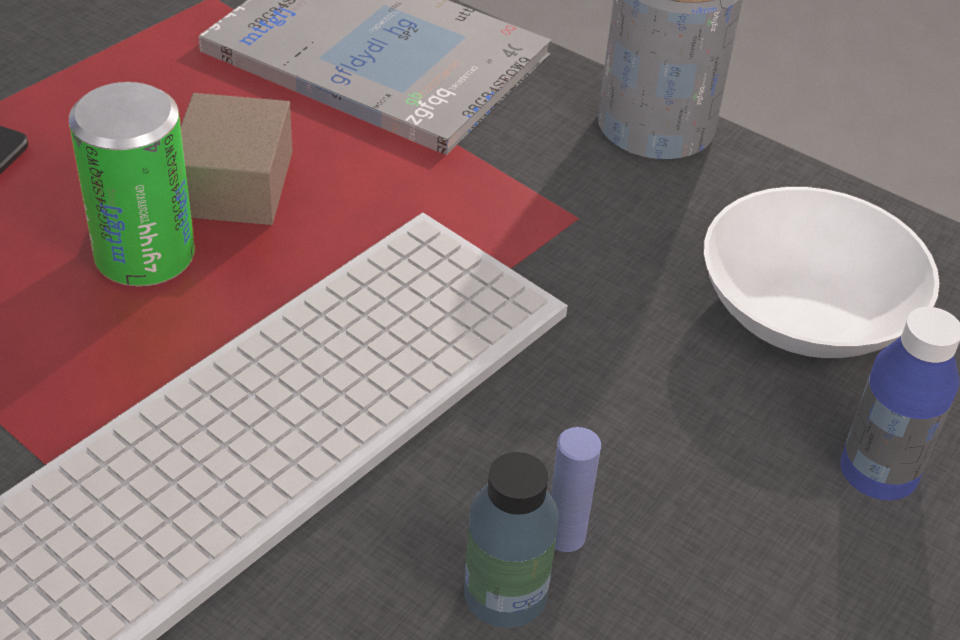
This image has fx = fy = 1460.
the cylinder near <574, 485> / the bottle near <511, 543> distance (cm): 6.2
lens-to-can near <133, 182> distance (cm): 89.2
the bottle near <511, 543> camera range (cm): 73.6
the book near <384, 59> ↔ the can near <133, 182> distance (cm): 29.9
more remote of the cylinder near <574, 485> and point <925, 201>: point <925, 201>
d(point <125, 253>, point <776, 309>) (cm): 42.7
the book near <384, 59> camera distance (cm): 113.0
